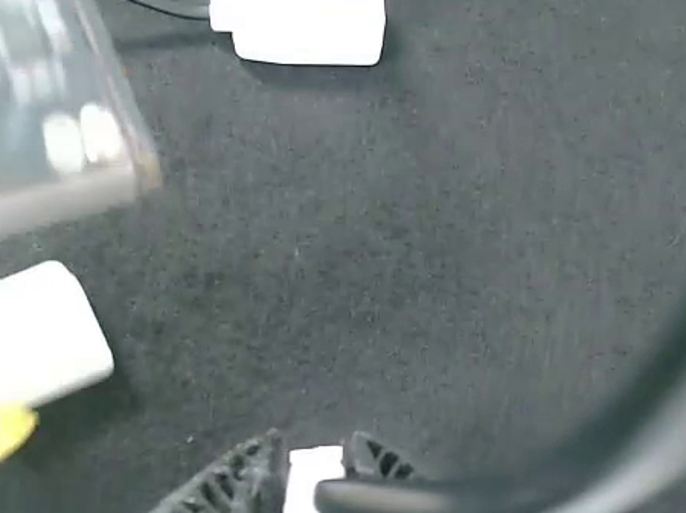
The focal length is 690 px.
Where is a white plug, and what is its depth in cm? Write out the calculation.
Location: (281, 22)
Endpoints: (211, 22), (384, 22)
Size in the image = 384 - 211 = 173 px
Real size ≈ 5.6 cm
Depth = focal length × real size / size in the image = 690 × 5.6 / 173 = 22.3 cm
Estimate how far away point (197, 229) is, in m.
0.209
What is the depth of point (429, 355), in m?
0.207
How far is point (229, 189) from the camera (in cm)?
21.3
